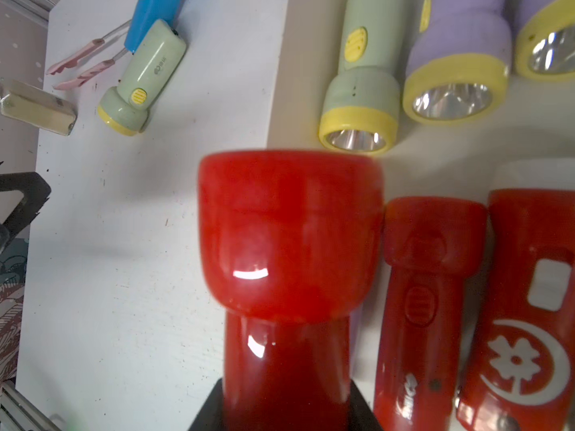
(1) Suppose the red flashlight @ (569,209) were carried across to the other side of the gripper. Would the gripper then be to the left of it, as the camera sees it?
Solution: no
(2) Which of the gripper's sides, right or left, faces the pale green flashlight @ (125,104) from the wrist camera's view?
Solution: left
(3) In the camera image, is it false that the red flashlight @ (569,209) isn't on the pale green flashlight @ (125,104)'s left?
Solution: no
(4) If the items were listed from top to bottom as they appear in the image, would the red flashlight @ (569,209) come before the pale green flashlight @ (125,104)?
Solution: no
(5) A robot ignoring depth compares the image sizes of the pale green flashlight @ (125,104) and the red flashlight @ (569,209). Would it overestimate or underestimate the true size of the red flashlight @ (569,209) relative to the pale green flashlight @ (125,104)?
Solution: overestimate
